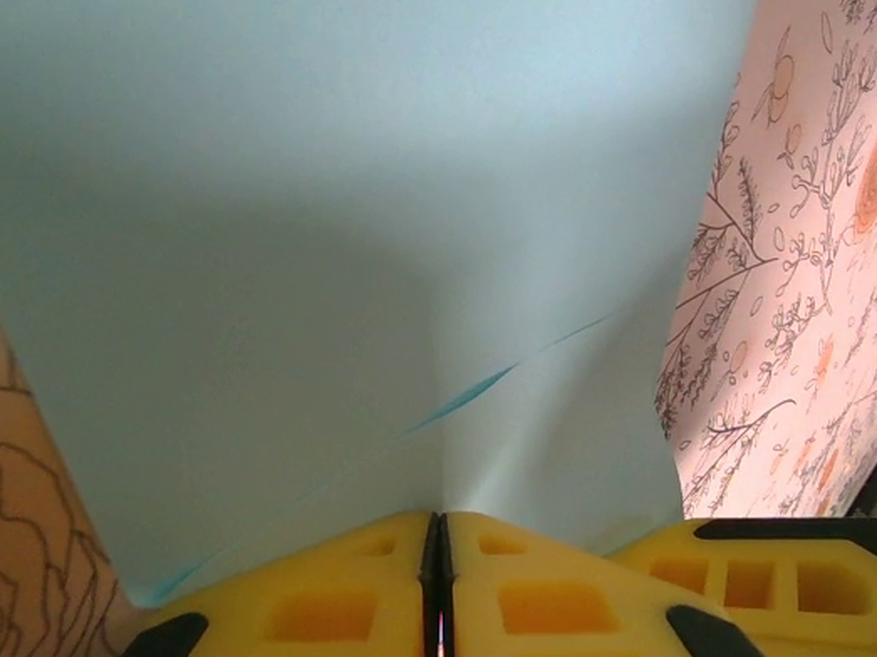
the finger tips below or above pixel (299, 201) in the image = Below.
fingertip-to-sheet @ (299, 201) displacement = Left: 1.3 cm, up: 5.3 cm, back: 0.9 cm.
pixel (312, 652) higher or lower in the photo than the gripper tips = Lower.
